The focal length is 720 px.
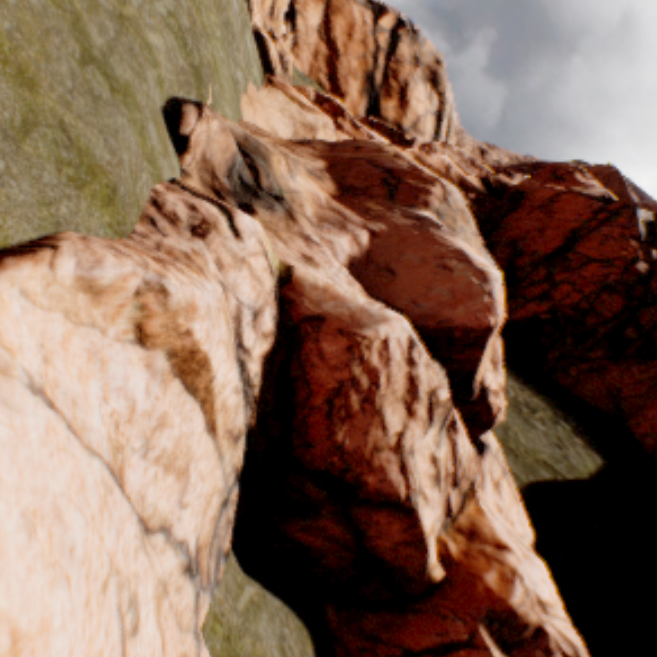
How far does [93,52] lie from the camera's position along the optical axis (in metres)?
12.4

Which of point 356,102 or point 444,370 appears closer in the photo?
point 444,370

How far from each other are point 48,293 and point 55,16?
6.34 m

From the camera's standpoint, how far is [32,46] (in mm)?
10427

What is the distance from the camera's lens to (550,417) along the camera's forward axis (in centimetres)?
3107

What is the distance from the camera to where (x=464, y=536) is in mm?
16856

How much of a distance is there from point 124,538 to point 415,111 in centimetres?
6041

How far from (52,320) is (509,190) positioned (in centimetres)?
3999

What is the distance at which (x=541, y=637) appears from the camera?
16.0 meters

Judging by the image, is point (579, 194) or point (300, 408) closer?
point (300, 408)

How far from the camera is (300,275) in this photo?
15.0 meters

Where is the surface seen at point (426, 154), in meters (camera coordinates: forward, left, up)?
(45.13, -5.84, 11.00)

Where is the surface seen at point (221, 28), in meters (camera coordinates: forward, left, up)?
(23.95, 3.76, 10.49)

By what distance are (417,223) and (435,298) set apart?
10.7 feet

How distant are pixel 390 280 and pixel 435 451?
4269 mm

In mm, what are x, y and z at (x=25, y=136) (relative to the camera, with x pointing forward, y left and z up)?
(9429, 4253, 2708)

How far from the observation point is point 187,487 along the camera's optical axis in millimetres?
10772

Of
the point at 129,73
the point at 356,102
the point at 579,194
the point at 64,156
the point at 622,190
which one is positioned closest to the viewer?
the point at 64,156

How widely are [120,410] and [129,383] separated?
1.57 ft

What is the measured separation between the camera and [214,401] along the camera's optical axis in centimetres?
1153

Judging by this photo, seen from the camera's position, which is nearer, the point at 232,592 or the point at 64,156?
the point at 64,156

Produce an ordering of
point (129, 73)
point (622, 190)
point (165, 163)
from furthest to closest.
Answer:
1. point (622, 190)
2. point (165, 163)
3. point (129, 73)

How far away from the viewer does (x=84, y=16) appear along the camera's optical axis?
41.3 feet
